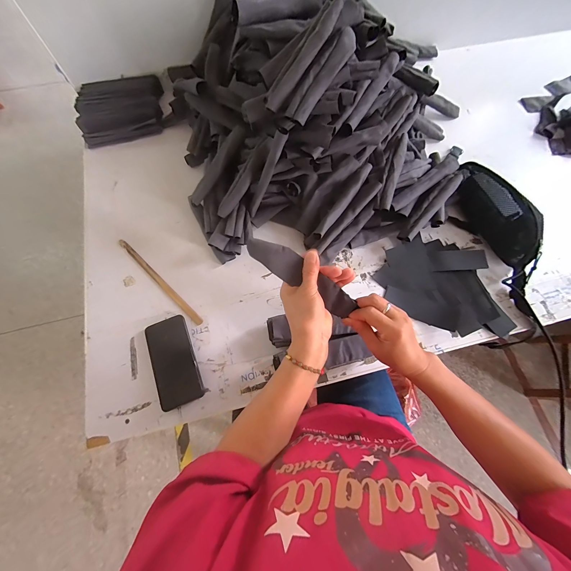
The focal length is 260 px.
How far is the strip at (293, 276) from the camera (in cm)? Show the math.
Edges: (250, 238), (351, 311)
Physical size across the view ≈ 17.9 cm
Size in pixels = √((351 - 250)² + (311 - 238)²) = 125 px
Distance = focal length · physical size / size in pixels = 260 · 17.9 / 125 = 37.2 cm
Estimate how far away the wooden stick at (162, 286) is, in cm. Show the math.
Edges: (119, 240), (201, 324)
Physical size across the view ≈ 25.2 cm
Size in pixels = √((201 - 119)² + (324 - 240)²) = 117 px
Distance = focal length · physical size / size in pixels = 260 · 25.2 / 117 = 56.0 cm
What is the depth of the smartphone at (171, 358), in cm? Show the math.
Edges: (159, 321), (183, 405)
Physical size across the view ≈ 16.7 cm
Size in pixels = √((183 - 159)² + (405 - 321)²) = 87 px
Distance = focal length · physical size / size in pixels = 260 · 16.7 / 87 = 49.9 cm
